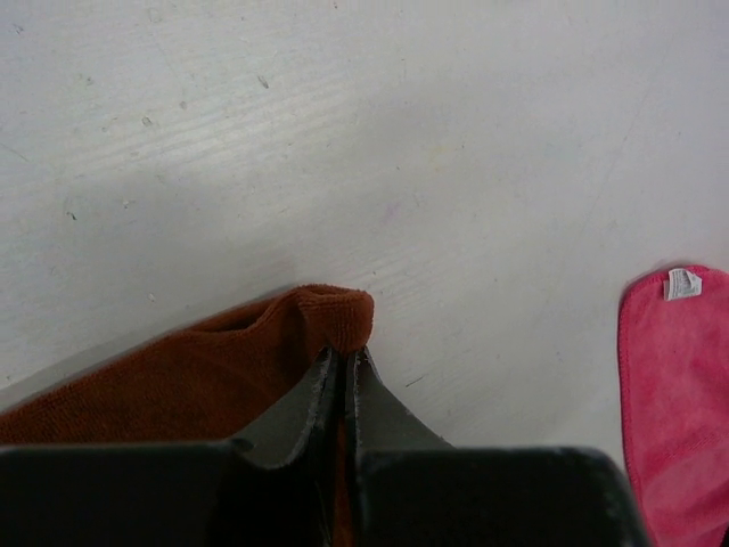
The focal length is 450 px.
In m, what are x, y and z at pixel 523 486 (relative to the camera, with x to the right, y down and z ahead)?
(0.011, 0.015, 0.031)

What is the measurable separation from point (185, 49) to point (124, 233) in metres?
0.067

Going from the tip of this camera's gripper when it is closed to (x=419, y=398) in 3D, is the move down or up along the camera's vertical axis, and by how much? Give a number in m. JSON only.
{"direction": "down", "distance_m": 0.036}

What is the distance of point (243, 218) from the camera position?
0.171m

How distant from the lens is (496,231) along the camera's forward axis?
224mm

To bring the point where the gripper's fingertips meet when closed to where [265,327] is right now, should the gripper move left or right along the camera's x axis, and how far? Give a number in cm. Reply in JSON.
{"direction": "left", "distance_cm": 3.3}

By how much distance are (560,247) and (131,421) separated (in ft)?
0.733

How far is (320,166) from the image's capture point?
0.181m

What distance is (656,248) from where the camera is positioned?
0.920 ft

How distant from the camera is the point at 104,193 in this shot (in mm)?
150

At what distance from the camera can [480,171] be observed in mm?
214

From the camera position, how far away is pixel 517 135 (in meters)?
0.220

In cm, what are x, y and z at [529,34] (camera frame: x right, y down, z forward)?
(7.6, -11.7, 21.2)

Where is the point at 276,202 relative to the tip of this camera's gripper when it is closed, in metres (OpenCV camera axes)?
(-0.030, -0.054, 0.027)

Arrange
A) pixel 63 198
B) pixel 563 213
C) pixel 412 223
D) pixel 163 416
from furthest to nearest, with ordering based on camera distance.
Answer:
pixel 563 213 > pixel 412 223 > pixel 163 416 > pixel 63 198

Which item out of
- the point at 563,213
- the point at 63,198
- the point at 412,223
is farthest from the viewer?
the point at 563,213

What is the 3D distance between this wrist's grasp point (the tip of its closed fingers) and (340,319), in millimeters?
11

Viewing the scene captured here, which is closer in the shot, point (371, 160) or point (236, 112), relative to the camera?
point (236, 112)

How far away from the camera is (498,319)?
235 mm

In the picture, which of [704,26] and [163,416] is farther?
[704,26]

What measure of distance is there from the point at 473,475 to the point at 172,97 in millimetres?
164

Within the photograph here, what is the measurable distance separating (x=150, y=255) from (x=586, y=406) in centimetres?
26.1

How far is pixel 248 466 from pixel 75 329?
14.8cm

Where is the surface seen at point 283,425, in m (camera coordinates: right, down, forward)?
(-0.017, 0.028, 0.082)

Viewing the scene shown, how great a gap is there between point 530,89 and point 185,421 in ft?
0.718

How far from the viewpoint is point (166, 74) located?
152 millimetres

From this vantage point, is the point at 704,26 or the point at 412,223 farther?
the point at 704,26
